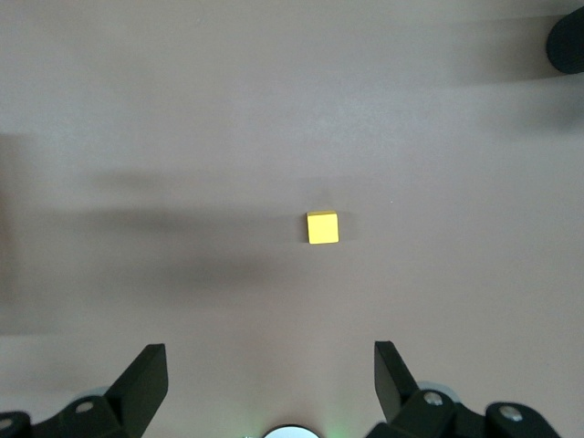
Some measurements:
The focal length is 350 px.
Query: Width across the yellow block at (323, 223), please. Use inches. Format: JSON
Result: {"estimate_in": 1.9}
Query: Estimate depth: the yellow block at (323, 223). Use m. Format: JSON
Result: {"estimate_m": 0.596}
